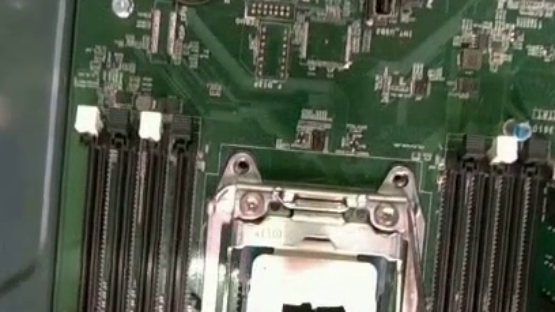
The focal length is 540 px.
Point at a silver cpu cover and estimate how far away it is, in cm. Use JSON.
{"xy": [284, 243], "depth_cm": 18.2}
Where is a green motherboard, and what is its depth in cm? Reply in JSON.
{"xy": [339, 41], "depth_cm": 18.9}
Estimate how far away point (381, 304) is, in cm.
18.7
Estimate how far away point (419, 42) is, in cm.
18.9
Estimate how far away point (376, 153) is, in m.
0.19
